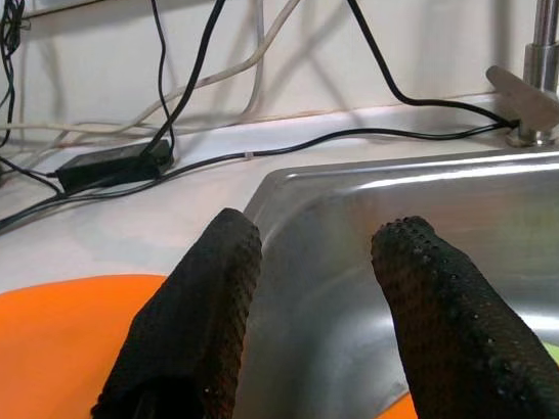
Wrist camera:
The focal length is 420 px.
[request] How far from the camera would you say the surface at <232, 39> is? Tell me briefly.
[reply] 44.0cm from the camera.
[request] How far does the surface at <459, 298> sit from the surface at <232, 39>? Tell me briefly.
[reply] roughly 43.1cm
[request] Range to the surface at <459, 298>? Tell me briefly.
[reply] That's 6.7cm.
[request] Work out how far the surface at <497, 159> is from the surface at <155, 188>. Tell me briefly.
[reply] Around 34.8cm, point to point.
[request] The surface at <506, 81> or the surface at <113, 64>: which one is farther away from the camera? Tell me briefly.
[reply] My answer is the surface at <113, 64>.
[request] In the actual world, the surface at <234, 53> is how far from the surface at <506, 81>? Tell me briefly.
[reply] My estimate is 27.4cm.
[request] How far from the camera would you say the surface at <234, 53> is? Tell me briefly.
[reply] Depth: 44.7cm.
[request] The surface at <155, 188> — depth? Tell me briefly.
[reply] Looks like 45.7cm.
